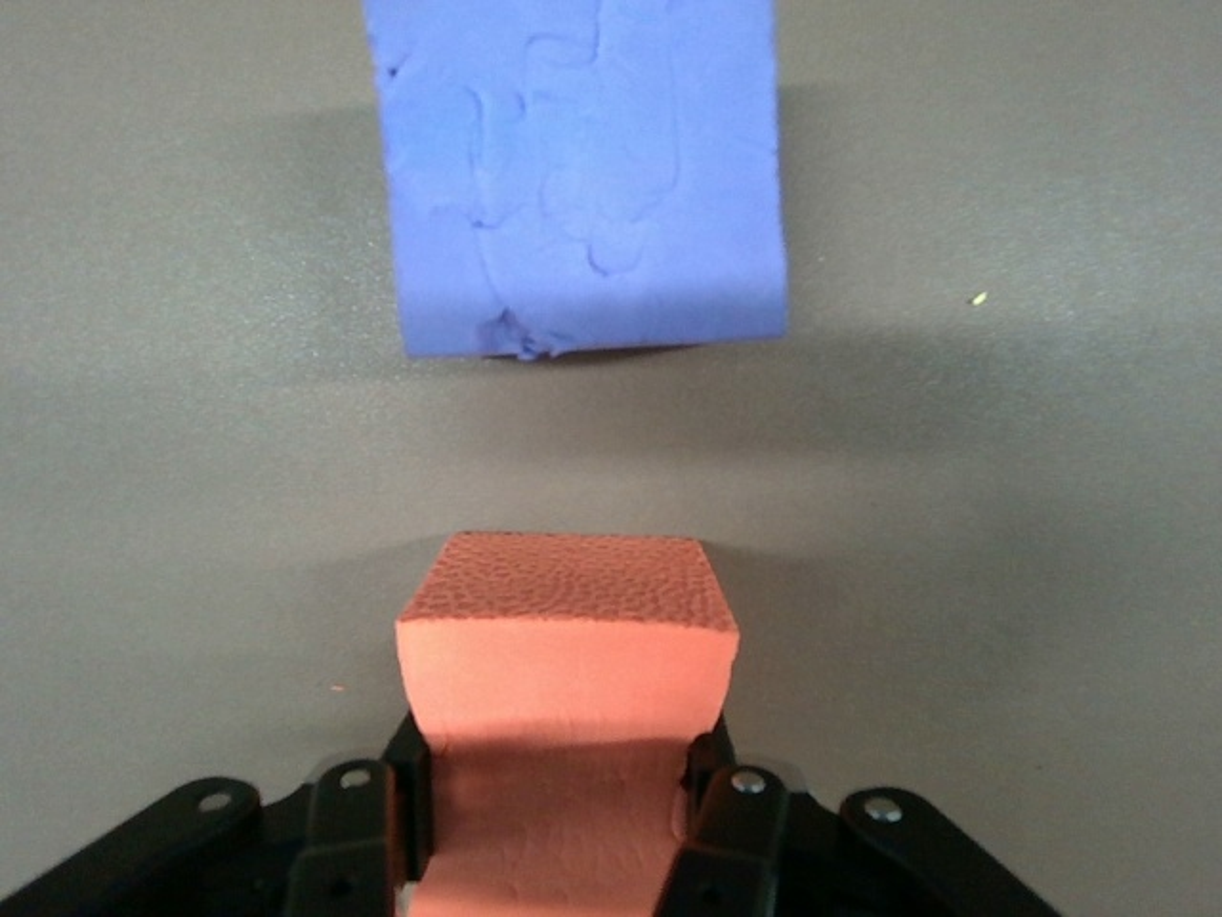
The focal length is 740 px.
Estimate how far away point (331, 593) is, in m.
0.183
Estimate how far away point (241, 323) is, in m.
0.172
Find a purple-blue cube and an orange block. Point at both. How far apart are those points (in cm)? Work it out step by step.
Purple-blue cube: pixel (579, 144), depth ≈ 11.2 cm
Orange block: pixel (566, 660), depth ≈ 13.2 cm
Gap across the image ≈ 8.4 cm
Depth gap = 13.2 - 11.2 = 2.0 cm
Total distance = √(gap across the image² + depth gap²) = √(8.4² + 2.0²) = 8.6 cm
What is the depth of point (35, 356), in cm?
17.2
